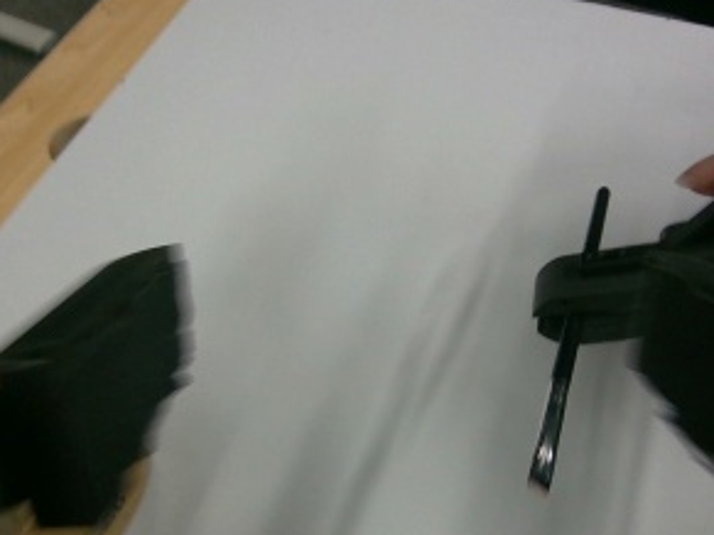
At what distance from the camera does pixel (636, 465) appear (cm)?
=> 26 cm
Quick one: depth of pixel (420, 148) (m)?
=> 0.36 m
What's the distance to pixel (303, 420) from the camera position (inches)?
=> 11 in
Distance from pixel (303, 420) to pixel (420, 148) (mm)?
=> 193 mm
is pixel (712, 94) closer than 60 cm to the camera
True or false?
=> true
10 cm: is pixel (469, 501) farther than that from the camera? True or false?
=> true
